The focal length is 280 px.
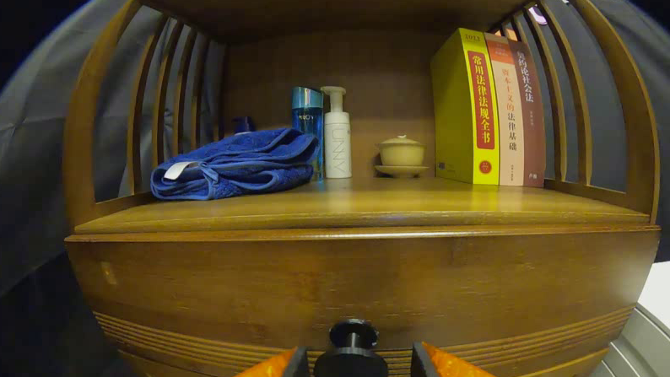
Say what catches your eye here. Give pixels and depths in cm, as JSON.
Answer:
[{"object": "blue bottle", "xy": [308, 116], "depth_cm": 42.8}, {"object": "white pump bottle", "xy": [337, 135], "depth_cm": 44.5}, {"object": "round black knob", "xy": [351, 360], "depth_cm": 10.7}, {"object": "countertop", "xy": [360, 210], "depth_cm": 15.6}, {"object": "folded blue towel", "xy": [234, 165], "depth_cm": 24.2}, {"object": "saucer", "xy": [402, 170], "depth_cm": 40.9}]

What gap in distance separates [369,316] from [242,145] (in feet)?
0.774

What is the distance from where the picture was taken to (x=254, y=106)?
50.2cm

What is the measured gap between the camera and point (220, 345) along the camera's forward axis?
149 mm

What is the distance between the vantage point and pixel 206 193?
0.252m

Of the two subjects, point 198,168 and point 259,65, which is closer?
point 198,168

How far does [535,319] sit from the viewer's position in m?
0.128

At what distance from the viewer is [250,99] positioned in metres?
0.502

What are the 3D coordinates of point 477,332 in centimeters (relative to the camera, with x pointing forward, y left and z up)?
(13.2, -8.9, -9.9)

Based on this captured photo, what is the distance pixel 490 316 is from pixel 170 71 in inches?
19.67

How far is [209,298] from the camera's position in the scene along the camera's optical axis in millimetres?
147

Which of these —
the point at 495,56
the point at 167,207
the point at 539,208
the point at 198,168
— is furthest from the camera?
the point at 495,56

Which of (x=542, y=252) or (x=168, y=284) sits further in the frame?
(x=168, y=284)

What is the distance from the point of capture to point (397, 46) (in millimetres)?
472

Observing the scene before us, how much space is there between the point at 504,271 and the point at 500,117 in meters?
0.267

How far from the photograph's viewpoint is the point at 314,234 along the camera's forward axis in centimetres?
14.1

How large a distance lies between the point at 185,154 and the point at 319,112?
8.70 inches

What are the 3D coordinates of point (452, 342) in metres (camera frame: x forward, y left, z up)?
(0.134, -0.073, -0.107)
